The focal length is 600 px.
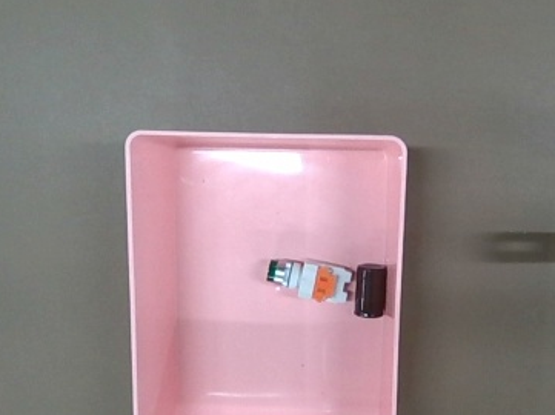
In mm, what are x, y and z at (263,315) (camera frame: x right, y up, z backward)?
(-13, -115, -635)

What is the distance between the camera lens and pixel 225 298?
639mm

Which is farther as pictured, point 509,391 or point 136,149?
point 509,391

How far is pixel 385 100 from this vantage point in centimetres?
60.5

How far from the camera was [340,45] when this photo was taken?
1.989 ft

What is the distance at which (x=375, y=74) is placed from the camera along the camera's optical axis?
0.604 meters

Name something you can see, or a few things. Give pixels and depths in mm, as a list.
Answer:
- small black block (372,291): 592 mm

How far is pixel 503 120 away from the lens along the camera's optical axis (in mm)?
590

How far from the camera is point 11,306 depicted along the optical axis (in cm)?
67.1

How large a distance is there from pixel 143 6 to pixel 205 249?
250 mm

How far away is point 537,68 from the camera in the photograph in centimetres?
58.2

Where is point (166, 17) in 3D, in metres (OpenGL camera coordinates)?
(-0.107, 0.188, -0.626)

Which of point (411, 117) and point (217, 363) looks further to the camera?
point (217, 363)

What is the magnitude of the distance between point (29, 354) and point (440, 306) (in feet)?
1.455

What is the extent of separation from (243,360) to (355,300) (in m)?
0.140

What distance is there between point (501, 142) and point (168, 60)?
0.349 metres

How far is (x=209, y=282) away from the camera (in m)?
0.639
